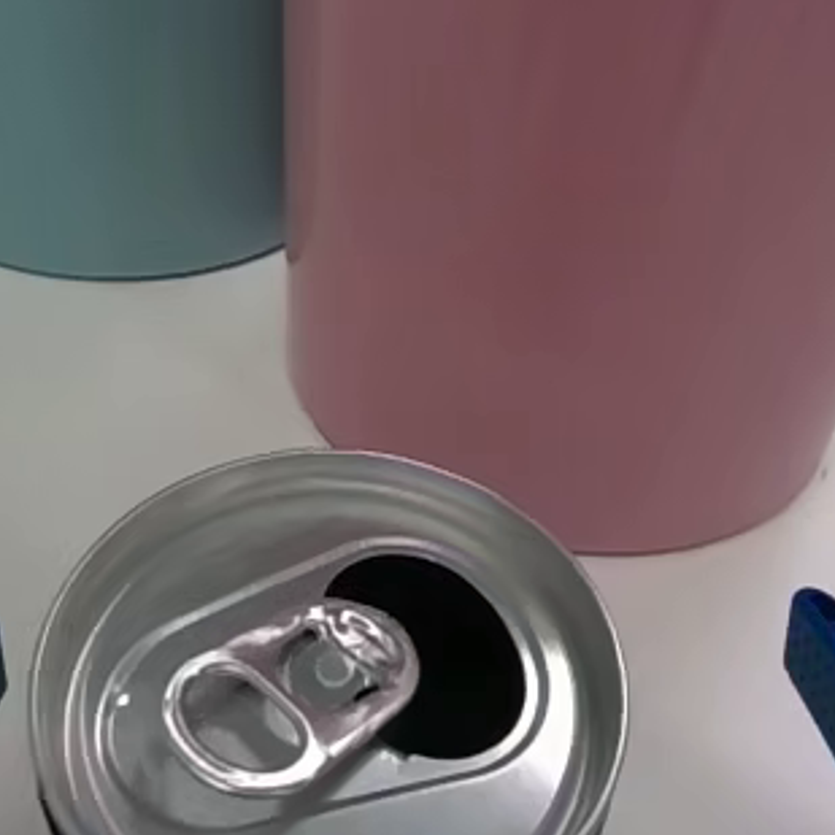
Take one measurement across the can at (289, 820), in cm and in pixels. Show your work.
Actual size ≈ 4.4 cm
Opposite edges: (47, 820), (603, 820)
Apparent size = 603 − 47 = 556 px
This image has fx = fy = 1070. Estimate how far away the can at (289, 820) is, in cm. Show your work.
Distance from the camera = focal length × actual size ÷ apparent size = 1070 × 4.4 ÷ 556 = 8.5 cm
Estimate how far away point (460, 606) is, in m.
0.102
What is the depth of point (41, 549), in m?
0.232
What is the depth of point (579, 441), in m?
0.219
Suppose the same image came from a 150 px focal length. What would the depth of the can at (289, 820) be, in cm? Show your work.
Distance from the camera = focal length × actual size ÷ apparent size = 150 × 4.4 ÷ 556 = 1.2 cm
